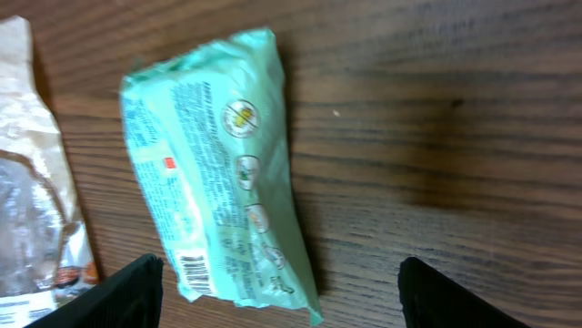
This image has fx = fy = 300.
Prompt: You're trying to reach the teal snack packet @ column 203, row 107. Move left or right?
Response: Confirmed: left.

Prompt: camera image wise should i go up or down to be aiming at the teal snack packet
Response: Nudge it up.

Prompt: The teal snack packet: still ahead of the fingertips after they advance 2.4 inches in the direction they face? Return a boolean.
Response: False

